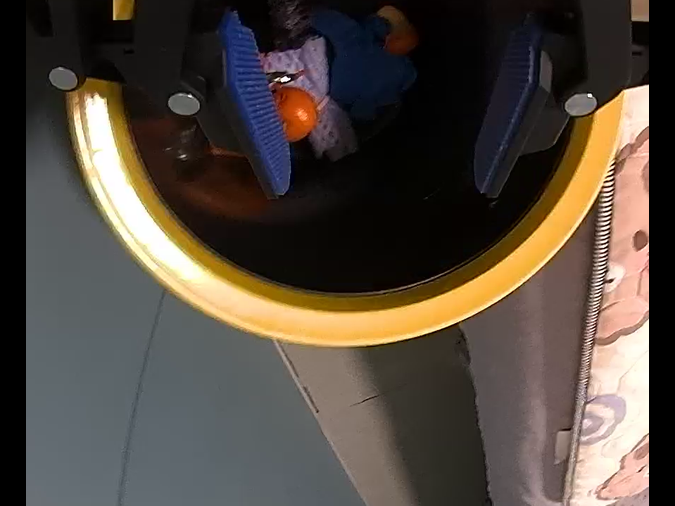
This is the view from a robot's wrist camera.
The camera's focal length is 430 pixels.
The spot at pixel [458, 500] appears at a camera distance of 132 cm.
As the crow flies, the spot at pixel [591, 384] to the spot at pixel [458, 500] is 124 cm.
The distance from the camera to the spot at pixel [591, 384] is 36 cm.
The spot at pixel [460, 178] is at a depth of 28 cm.
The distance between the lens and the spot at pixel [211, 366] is 46 cm.
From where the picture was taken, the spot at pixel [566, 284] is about 33 cm away.
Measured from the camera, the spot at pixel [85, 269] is 27 cm away.
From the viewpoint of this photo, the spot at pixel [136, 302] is 33 cm away.
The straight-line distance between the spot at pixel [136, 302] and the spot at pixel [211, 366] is 15 cm.
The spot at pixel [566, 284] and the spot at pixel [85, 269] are 38 cm apart.
